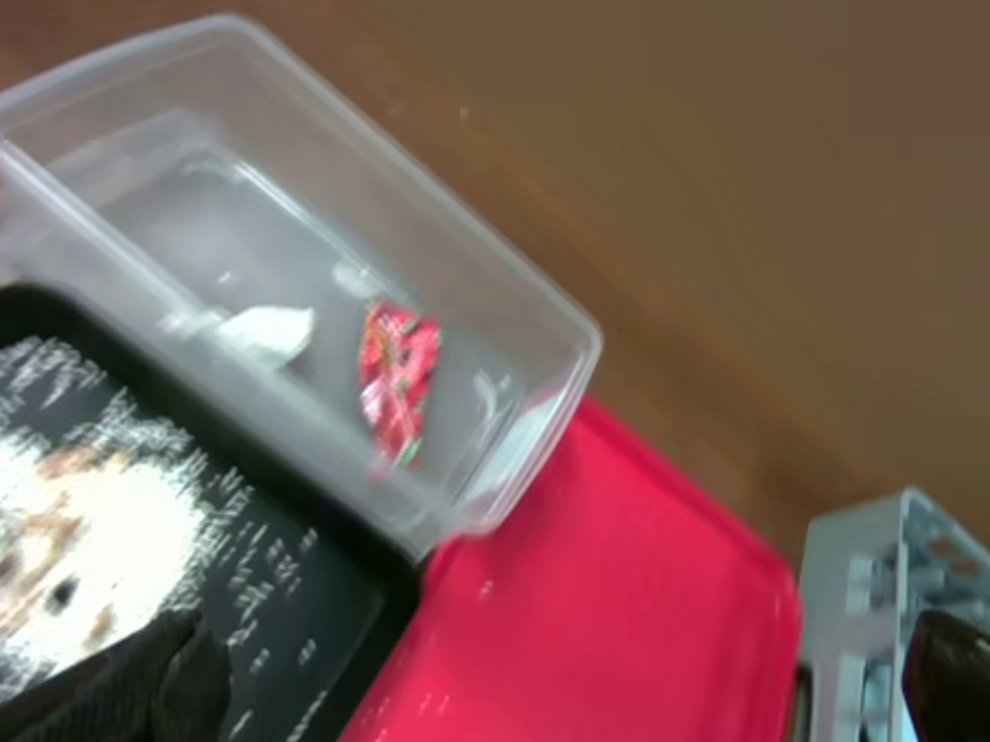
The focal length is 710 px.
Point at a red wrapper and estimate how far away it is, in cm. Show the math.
Pixel: (401, 338)
Endpoints: (361, 378), (425, 391)
Span in the image = sqrt((425 - 361)**2 + (391 - 378)**2) = 65 px
Physical span ~ 4.4 cm
Depth = focal length * physical span / span in the image = 710 * 4.4 / 65 = 48.1 cm
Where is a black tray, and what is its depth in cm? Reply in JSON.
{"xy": [349, 611], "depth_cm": 40.9}
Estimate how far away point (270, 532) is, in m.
0.404
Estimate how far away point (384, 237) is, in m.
0.508
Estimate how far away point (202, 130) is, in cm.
48.7
